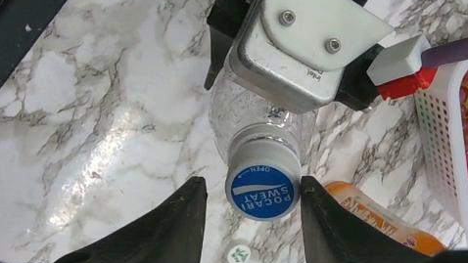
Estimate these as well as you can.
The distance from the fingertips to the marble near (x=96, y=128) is 27.0 cm.
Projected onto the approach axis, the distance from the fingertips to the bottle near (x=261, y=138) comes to 1.9 cm.
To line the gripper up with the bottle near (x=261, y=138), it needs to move 0.4 cm right.
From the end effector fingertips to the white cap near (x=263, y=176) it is 0.6 cm.
